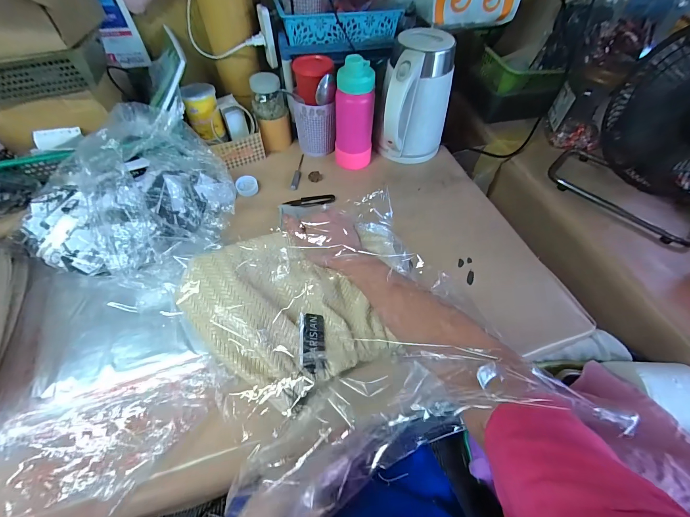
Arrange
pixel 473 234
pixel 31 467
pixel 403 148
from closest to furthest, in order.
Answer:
pixel 31 467 < pixel 473 234 < pixel 403 148

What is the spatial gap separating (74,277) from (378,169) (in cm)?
57.5

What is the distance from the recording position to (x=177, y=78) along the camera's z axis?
0.550 meters

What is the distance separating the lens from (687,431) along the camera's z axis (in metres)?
0.379

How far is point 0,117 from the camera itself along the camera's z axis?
1.756 feet

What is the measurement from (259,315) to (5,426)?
307mm

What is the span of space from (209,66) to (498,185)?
29.79 inches

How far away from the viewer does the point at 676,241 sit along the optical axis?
56.8 centimetres

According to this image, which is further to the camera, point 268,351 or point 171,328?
point 171,328

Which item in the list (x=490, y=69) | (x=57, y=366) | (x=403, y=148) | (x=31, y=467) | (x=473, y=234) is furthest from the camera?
(x=490, y=69)

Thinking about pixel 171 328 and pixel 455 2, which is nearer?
pixel 171 328

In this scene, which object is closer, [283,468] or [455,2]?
[283,468]

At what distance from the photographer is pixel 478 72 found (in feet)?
2.666

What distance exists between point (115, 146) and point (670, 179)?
3.411 ft

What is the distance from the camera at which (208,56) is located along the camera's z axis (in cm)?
66.6

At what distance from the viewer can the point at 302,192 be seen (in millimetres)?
618

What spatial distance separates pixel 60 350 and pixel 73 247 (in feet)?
0.499

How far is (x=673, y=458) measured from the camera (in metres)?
0.361

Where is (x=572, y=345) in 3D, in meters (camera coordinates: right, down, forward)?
(0.358, 0.136, 0.481)

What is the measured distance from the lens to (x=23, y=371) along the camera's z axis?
39.1cm

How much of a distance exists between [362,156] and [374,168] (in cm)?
3.8

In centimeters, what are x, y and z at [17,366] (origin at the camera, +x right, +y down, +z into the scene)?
(-42.6, 14.0, 39.8)

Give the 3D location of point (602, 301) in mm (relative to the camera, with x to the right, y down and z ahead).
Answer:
(477, 79, 568)
